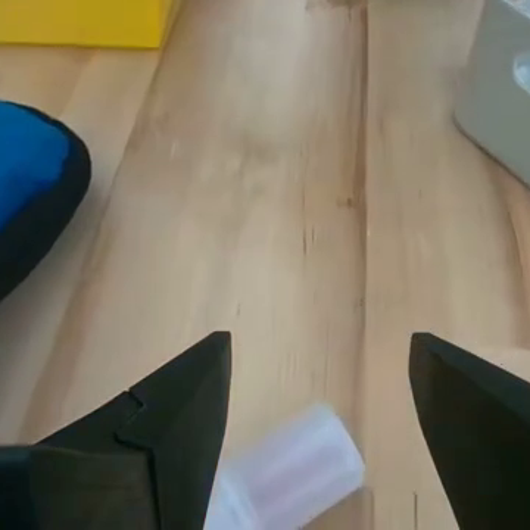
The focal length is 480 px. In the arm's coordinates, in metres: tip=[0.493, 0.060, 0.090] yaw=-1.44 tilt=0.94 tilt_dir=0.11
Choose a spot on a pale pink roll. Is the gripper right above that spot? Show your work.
Pale pink roll: at (292, 464)
Spot straight below the gripper: (310, 429)
Offset right in the picture ≈ -0.006 m
Offset up in the picture ≈ -0.011 m
Picture right, in the arm's axes = (cos(yaw), sin(yaw)) = (cos(-1.44), sin(-1.44)) = (0.130, -0.991)
Picture up, in the arm's axes = (-sin(yaw), cos(yaw)) = (0.991, 0.130)
Move = offset right * picture right + offset up * picture up = -0.006 * (0.130, -0.991) + (-0.011) * (0.991, 0.130) = (-0.012, 0.005) m
New position = tip + move = (0.493, 0.060) + (-0.012, 0.005) = (0.481, 0.065) m
Distance to move = sqrt((-0.012)^2 + 0.005^2) = 0.013 m
Lined up (within 0.02 m)? 0.013 < 0.02, so yes
